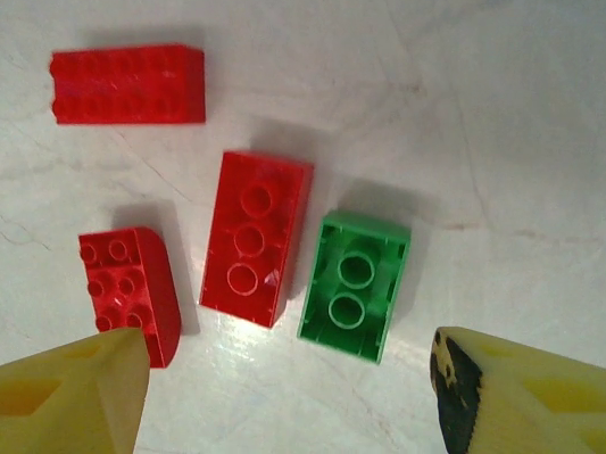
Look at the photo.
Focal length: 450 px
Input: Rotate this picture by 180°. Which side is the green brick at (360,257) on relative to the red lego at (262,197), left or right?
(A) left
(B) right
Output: (A)
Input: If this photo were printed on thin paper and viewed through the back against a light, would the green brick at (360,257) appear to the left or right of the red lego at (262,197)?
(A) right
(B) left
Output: (B)
